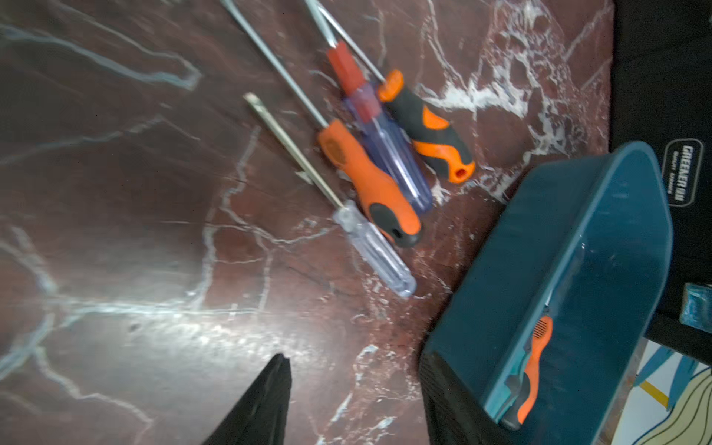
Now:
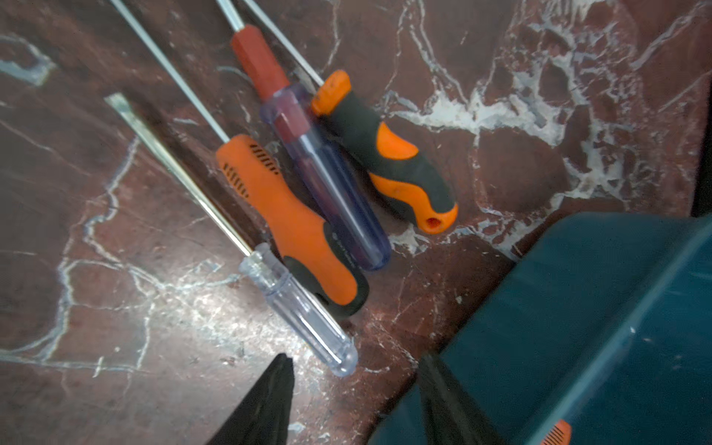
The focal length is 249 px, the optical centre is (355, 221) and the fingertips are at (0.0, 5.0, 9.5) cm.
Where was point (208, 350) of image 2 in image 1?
[310, 292]
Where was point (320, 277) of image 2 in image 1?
[398, 216]
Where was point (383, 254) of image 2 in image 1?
[428, 200]
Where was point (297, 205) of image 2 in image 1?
[375, 167]
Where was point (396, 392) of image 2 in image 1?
[436, 313]
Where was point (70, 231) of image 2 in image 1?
[211, 202]
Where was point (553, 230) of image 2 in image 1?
[527, 177]
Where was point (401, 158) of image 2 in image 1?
[440, 129]
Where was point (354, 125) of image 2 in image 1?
[407, 108]
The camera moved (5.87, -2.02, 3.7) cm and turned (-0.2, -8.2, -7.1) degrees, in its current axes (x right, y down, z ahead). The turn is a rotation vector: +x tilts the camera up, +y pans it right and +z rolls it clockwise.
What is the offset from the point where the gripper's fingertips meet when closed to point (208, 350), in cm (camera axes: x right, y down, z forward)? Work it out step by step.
Match in image 1: (310, 292)
Lens distortion: small
Without the rotation = (310, 292) rotated by (0.2, 8.2, 7.1) degrees = (338, 286)
Parallax in x = 338 - 208 = 130 px
Pixels from centre = 338 - 355 = -17 px
Depth = (focal length * move right - pixels from centre * move ahead) / parallax = (249 * 5.87 - (-17) * 3.7) / 130 = (1461.63 - (-62.9)) / 130 = 1524.53 / 130 = 11.7 cm
Right of the camera ~ -6.9 cm
Down from the camera ~ 5.7 cm
From the fingertips = (right, down, depth) - fingertips = (-6.9, 5.7, 11.7) - (0.0, 5.0, 9.5) = (-6.9, 0.7, 2.2) cm
Between the fingers? no
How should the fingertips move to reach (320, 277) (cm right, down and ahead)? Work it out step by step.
Match in image 1: (398, 216)
Lens distortion: small
Without the rotation = (398, 216) rotated by (0.2, 8.2, 7.1) degrees = (436, 223)
Parallax in x = 436 - 320 = 116 px
Pixels from centre = 436 - 355 = 81 px
Depth = (focal length * move right - pixels from centre * move ahead) / parallax = (249 * 5.87 - 81 * 3.7) / 116 = (1461.63 - 299.7) / 116 = 1161.93 / 116 = 10.0 cm
Right of the camera = (x - centre x) * depth / focal length = (320 - 355) * 10.0 / 249 = -1.4 cm
Down from the camera = (y - centre y) * depth / focal length = (277 - 221) * 10.0 / 249 = 2.2 cm
From the fingertips = (right, down, depth) - fingertips = (-1.4, 2.2, 10.0) - (0.0, 5.0, 9.5) = (-1.4, -2.8, 0.5) cm
Between the fingers? no
